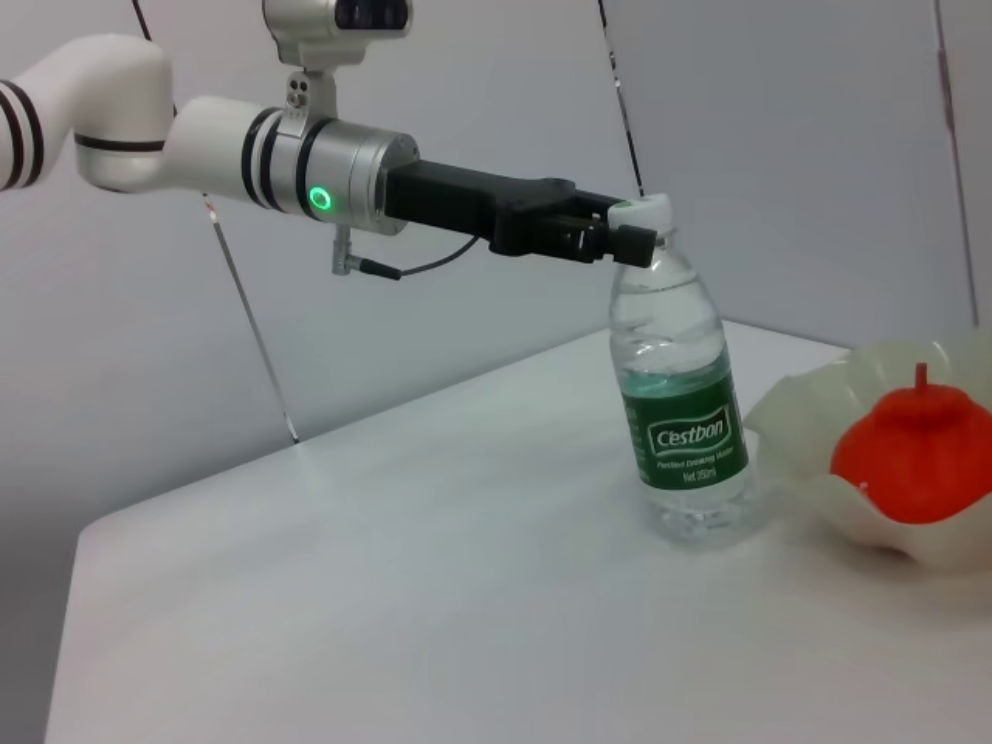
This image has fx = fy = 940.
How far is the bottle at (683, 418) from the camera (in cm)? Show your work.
Real span ≈ 18.8 cm
Edge pixels: (637, 201), (711, 545)
Span in pixels = √((711 - 637)² + (545 - 201)²) = 352 px
Depth = focal length × real span / span in pixels = 940 × 18.8 / 352 = 50.2 cm
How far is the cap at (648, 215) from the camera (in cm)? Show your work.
Real span ≈ 3.2 cm
Edge pixels: (608, 219), (671, 213)
Span in pixels = √((671 - 608)² + (219 - 213)²) = 63 px
Depth = focal length × real span / span in pixels = 940 × 3.2 / 63 = 47.7 cm
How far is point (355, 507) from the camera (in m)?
0.709
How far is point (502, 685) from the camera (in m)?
0.453
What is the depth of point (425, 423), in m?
0.849
